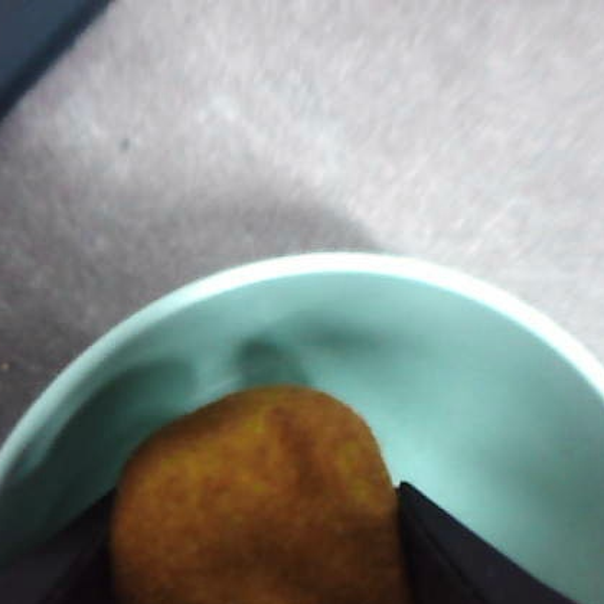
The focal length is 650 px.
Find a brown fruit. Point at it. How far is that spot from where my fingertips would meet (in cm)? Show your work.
Where the fingertips would meet: pixel (269, 504), depth: about 12.3 cm
Brown fruit: pixel (258, 562), depth: about 9.8 cm
Ahead = object depth - fingertip depth = 9.8 - 12.3 = -2.5 cm
Right of the fingertips: about -0.2 cm
Down from the fingertips: about 0.3 cm
Total distance = sqrt(ahead^2 + right^2 + down^2) = sqrt((-2.5)^2 + (-0.2)^2 + 0.3^2) = 2.5 cm
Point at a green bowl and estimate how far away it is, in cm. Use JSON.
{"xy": [492, 411], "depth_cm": 13.3}
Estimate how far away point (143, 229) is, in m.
0.159
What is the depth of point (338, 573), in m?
0.100
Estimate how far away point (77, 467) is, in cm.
12.1
